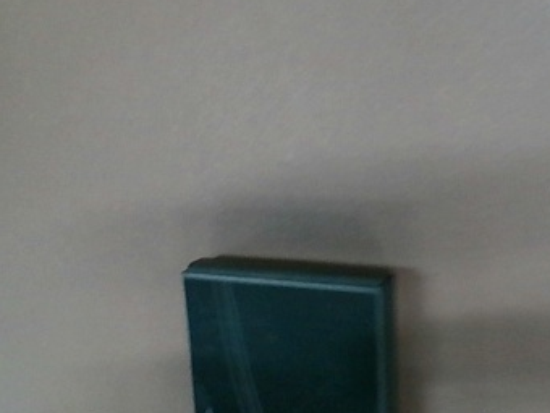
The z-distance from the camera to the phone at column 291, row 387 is 0.205 m.
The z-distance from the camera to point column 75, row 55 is 0.243 m.
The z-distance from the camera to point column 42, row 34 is 0.248 m.
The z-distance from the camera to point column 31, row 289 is 0.275 m.
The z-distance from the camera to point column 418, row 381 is 0.202 m.
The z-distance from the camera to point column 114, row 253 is 0.251 m.
